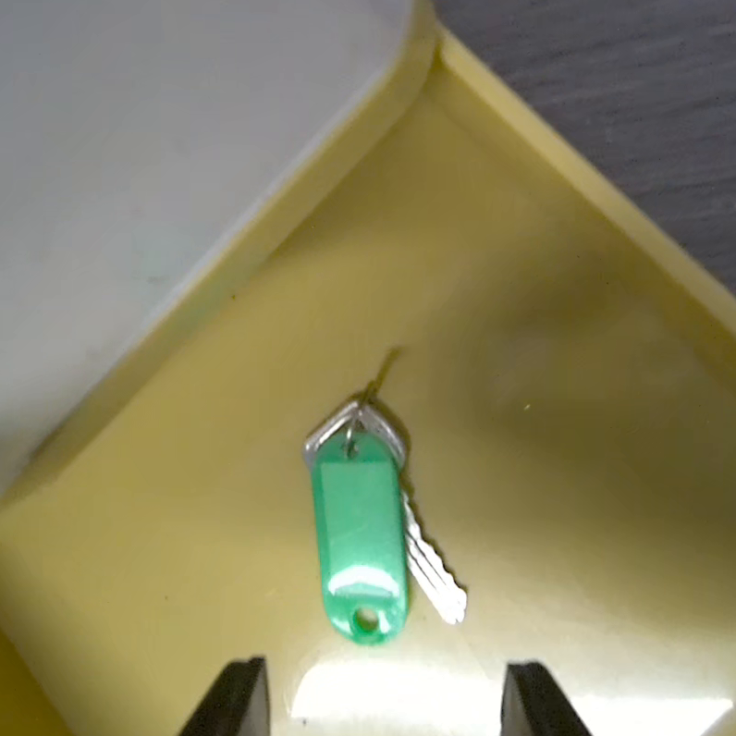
1. Measured side to side, is the green plastic tag larger than 1 cm? Reply YES or NO.
YES
2. Need depth of the green plastic tag from the camera. Give it in cm. Reply in plain English.
Maybe 14.8 cm.
